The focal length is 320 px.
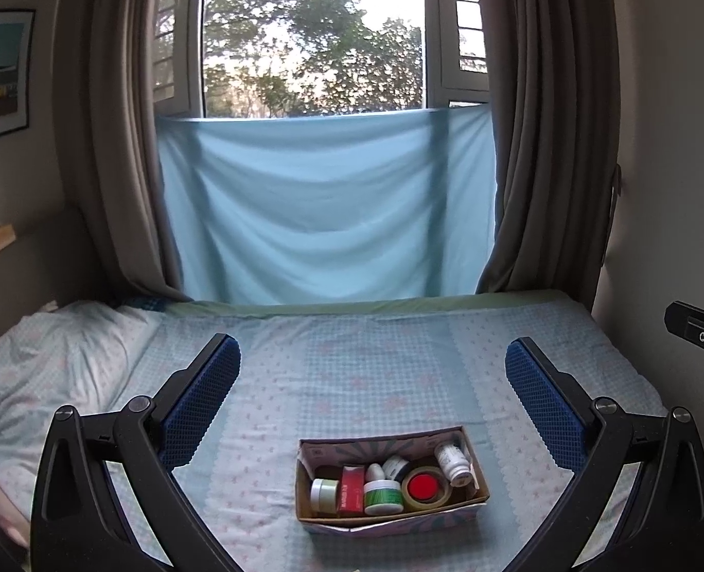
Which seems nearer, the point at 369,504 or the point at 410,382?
the point at 369,504

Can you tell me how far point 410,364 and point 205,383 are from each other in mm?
775

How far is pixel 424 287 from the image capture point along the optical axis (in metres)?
1.299

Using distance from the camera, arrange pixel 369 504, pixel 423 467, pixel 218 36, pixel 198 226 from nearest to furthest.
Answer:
pixel 369 504 → pixel 423 467 → pixel 218 36 → pixel 198 226

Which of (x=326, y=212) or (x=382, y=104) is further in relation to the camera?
(x=326, y=212)

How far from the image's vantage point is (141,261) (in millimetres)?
967

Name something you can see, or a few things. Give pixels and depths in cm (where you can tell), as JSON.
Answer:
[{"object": "red carton", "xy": [353, 489], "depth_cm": 50.2}, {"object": "blue cloth", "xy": [321, 198], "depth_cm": 111.4}, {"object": "green-labelled jar", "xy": [382, 495], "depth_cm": 46.9}, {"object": "cardboard box", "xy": [321, 510], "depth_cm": 47.0}, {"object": "pillow", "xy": [50, 360]}, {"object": "white pill bottle", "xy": [451, 460], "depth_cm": 49.4}]

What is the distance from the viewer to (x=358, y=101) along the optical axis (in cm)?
97.8

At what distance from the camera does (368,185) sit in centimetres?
108.7

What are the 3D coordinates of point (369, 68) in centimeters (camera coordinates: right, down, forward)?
(4.9, -75.4, 92.0)

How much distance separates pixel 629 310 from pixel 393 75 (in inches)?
47.49

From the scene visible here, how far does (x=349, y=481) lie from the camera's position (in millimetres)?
520

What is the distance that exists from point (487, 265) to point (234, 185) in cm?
98.0

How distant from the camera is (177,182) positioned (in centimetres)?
108.9

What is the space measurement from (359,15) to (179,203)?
3.317 ft

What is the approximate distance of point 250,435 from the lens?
25.66 inches

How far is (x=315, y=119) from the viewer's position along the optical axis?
974mm

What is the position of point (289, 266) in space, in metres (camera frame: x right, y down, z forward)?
(-0.249, -0.074, 1.256)
